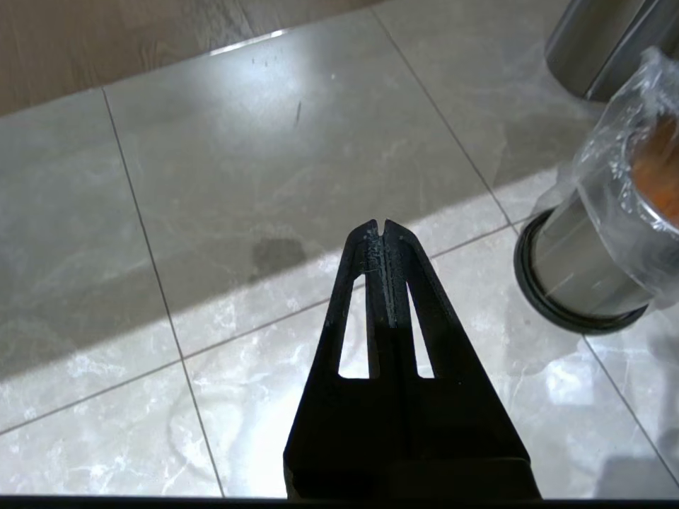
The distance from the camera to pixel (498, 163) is 89 cm.
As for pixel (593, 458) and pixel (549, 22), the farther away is pixel (549, 22).
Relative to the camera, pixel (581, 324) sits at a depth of 74 cm.
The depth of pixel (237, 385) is 71 cm.
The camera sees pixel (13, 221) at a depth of 83 cm.
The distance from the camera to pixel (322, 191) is 86 cm.
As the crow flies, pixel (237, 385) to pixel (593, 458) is 54 cm.
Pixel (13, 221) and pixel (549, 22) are 118 cm apart.
